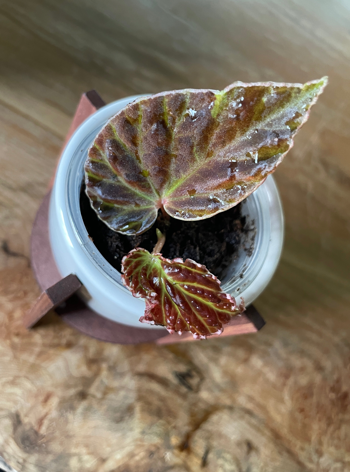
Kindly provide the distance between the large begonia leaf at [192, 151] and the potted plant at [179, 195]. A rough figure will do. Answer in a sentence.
The distance is about 17 mm.
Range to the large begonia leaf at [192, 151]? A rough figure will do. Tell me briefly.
171 mm, roughly.
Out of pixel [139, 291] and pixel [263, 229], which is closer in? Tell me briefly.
Pixel [139, 291], it seems.
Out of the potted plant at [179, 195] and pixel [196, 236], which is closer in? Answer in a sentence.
That's the potted plant at [179, 195].
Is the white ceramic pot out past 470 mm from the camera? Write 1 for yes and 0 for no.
0
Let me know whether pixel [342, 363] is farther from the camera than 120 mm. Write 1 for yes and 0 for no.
1
